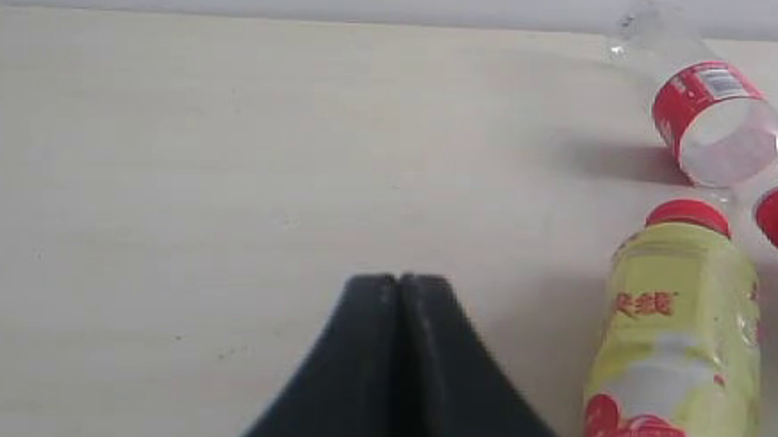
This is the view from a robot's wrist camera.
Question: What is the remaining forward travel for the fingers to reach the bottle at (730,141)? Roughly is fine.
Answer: Estimated 351 mm.

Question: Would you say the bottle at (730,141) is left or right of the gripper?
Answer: Looks like right.

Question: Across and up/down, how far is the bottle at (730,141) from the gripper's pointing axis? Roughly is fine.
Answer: Go 183 mm to the right and 118 mm down.

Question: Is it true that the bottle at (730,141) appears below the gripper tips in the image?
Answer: No.

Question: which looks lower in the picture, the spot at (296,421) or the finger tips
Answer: In the picture, the spot at (296,421) appears lower than the finger tips.

